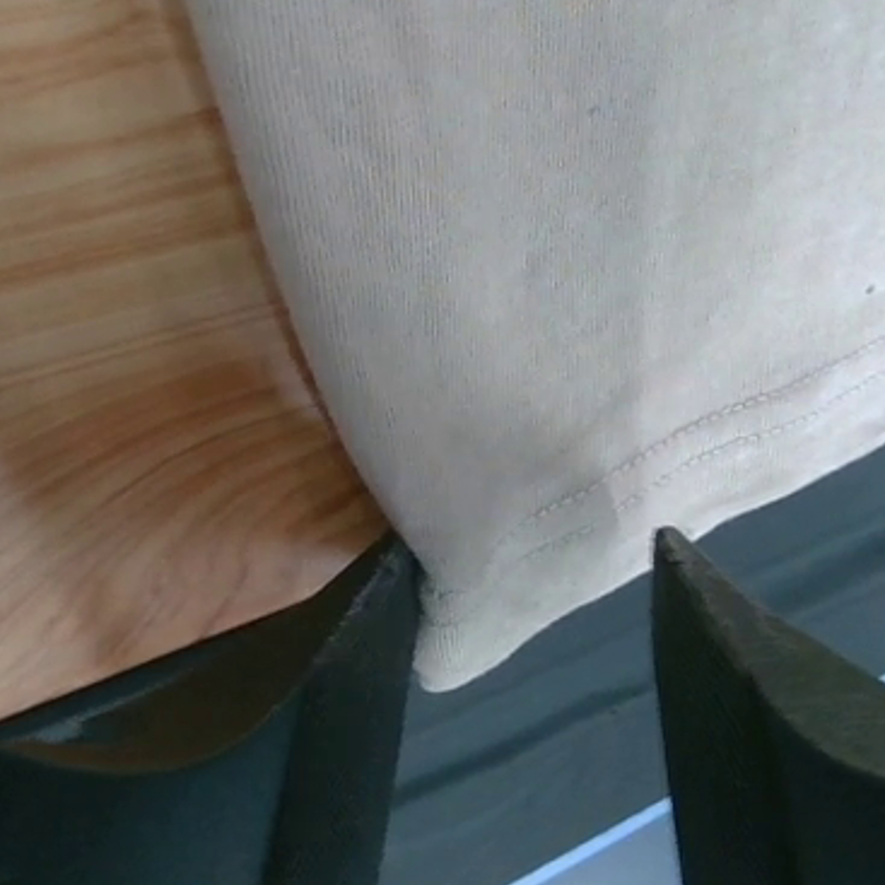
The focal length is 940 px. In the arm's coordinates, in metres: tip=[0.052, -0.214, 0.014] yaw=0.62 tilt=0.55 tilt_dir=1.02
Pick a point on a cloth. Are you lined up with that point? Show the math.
Cloth: at (683, 165)
Going straight down, the gripper lands at: (526, 549)
Offset right in the image ~ 0.027 m
Offset up in the image ~ 0.057 m
Image right, in the arm's axes = (cos(yaw), sin(yaw)) = (cos(0.62), sin(0.62)) = (0.814, 0.581)
Image up, in the arm's axes = (-sin(yaw), cos(yaw)) = (-0.581, 0.814)
Move = offset right * image right + offset up * image up = 0.027 * (0.814, 0.581) + 0.057 * (-0.581, 0.814) = (-0.011, 0.062) m
New position = tip + move = (0.052, -0.214) + (-0.011, 0.062) = (0.041, -0.152) m
Length of the move = sqrt((-0.011)**2 + 0.062**2) = 0.063 m
Lined up (within 0.02 m)? 0.063 >= 0.02, so no
